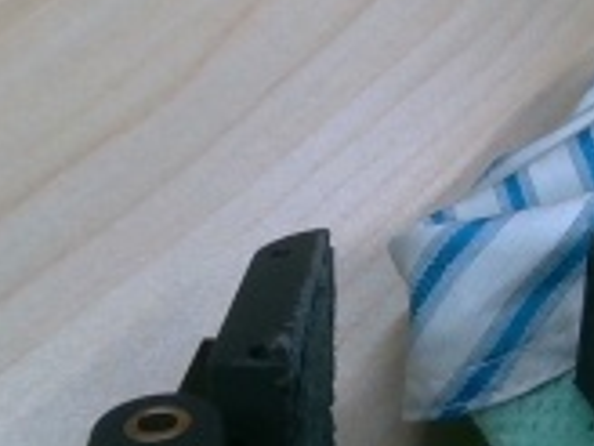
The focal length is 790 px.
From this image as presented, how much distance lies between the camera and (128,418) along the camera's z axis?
2.79 inches

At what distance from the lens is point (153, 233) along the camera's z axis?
0.15 meters

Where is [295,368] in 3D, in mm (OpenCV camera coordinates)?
(0, 14, 74)

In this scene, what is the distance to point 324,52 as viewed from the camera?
16.6 centimetres

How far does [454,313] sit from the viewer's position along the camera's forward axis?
0.10 meters

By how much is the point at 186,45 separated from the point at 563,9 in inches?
3.31

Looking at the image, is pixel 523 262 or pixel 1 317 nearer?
pixel 523 262

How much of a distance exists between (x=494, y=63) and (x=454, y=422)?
3.09 inches

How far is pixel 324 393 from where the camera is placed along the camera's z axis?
0.304ft

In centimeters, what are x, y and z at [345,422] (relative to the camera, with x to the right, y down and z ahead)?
(0.9, 3.4, 13.2)

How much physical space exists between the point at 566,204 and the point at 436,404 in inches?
1.21

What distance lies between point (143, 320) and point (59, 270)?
18 millimetres

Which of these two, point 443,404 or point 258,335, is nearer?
point 258,335

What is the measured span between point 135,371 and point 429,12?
0.321ft

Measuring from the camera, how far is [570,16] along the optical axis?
0.17 metres

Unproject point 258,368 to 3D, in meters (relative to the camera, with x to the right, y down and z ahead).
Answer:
(-0.003, 0.013, 0.072)

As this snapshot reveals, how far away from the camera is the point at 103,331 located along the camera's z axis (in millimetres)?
139

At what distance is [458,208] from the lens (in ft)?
0.37

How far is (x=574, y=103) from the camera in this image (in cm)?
16.2

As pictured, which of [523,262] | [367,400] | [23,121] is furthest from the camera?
[23,121]

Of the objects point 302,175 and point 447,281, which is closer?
point 447,281

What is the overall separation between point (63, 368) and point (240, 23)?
0.260 ft

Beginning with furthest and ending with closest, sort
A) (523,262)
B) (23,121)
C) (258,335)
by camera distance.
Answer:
(23,121) > (523,262) > (258,335)
